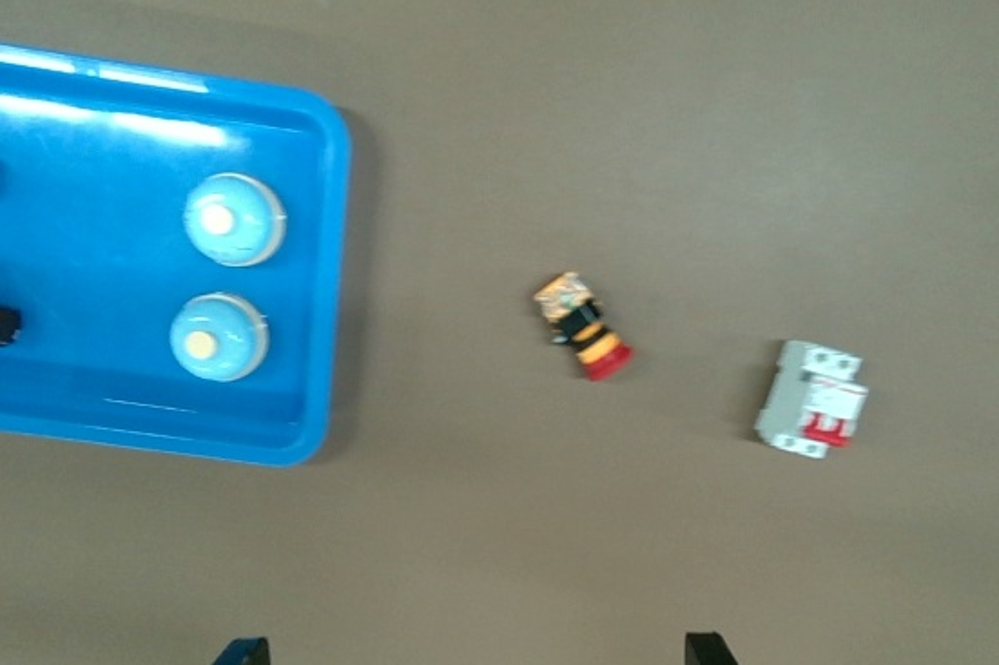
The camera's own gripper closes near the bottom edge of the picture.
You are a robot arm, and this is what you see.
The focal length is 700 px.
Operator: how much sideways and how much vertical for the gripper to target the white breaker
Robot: 20.6 cm to the right, then 0.7 cm up
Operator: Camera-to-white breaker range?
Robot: Around 47.4 cm
